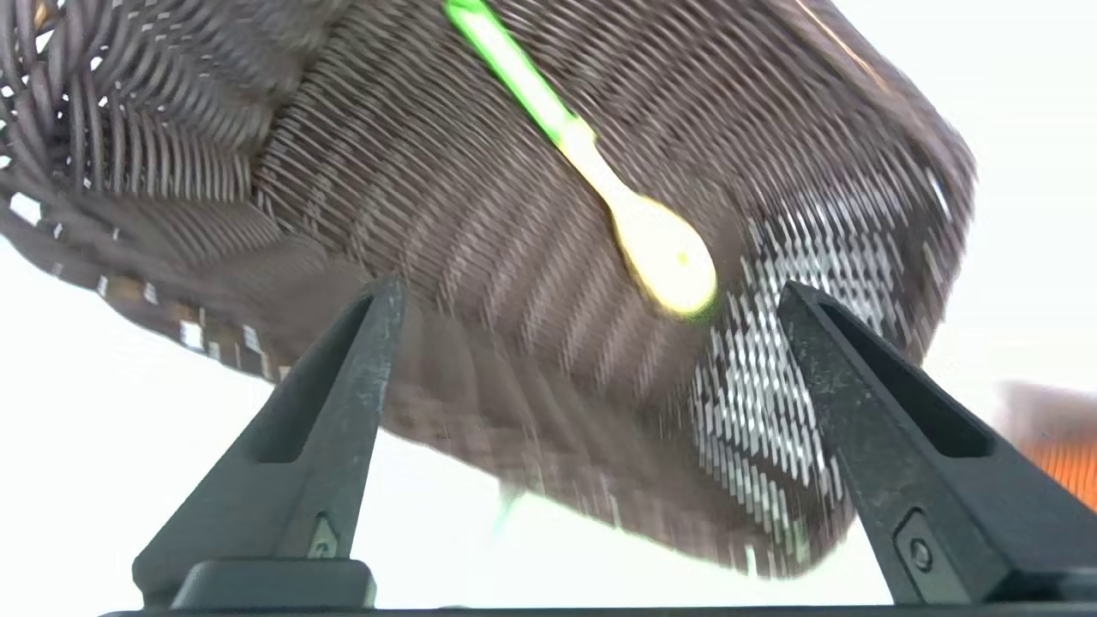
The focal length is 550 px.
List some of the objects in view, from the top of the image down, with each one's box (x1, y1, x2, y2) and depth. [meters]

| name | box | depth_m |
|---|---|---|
| brown wicker basket | [0, 0, 974, 576] | 0.202 |
| green and yellow spoon | [447, 0, 717, 317] | 0.274 |

